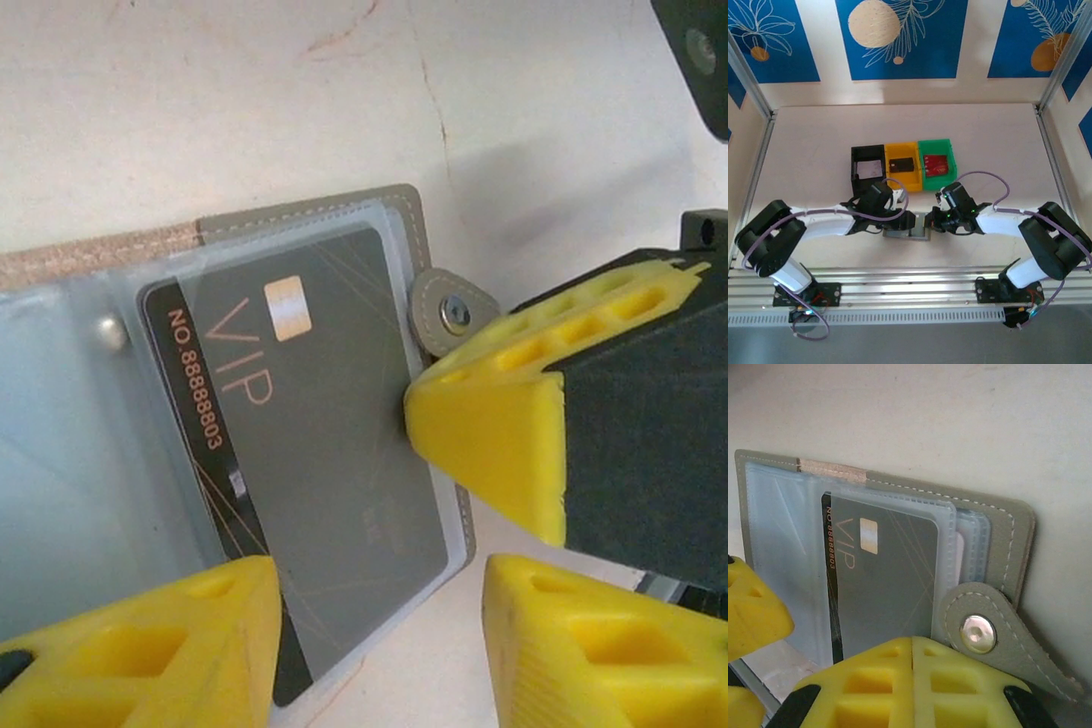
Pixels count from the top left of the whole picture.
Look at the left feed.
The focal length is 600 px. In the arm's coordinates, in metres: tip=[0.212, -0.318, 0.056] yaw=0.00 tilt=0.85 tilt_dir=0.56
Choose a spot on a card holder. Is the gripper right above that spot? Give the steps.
Card holder: pixel (6, 486)
Spot straight below the gripper: (267, 539)
Offset right in the image ~ -0.043 m
Offset up in the image ~ 0.016 m
Image right, in the arm's axes = (cos(yaw), sin(yaw)) = (cos(0.00), sin(0.00)) = (1.000, 0.000)
Image up, in the arm's axes = (-sin(yaw), cos(yaw)) = (0.000, 1.000)
Move = offset right * image right + offset up * image up = -0.043 * (1.000, 0.000) + 0.016 * (0.000, 1.000) = (-0.043, 0.016) m
Goal = tip + move = (0.212, -0.318) + (-0.043, 0.016) = (0.169, -0.302) m
Distance to move = sqrt((-0.043)**2 + 0.016**2) = 0.046 m
Lined up (within 0.02 m)? 0.046 >= 0.02, so no
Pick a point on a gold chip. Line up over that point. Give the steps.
Gold chip: pixel (287, 308)
Spot straight below the gripper: (267, 539)
Offset right in the image ~ 0.007 m
Offset up in the image ~ 0.045 m
Image right, in the arm's axes = (cos(yaw), sin(yaw)) = (cos(0.00), sin(0.00)) = (1.000, 0.000)
Image up, in the arm's axes = (-sin(yaw), cos(yaw)) = (0.000, 1.000)
Move = offset right * image right + offset up * image up = 0.007 * (1.000, 0.000) + 0.045 * (0.000, 1.000) = (0.007, 0.045) m
Goal = tip + move = (0.212, -0.318) + (0.007, 0.045) = (0.219, -0.273) m
Distance to move = sqrt(0.007**2 + 0.045**2) = 0.046 m
Already lined up (within 0.02 m)? 0.046 >= 0.02, so no
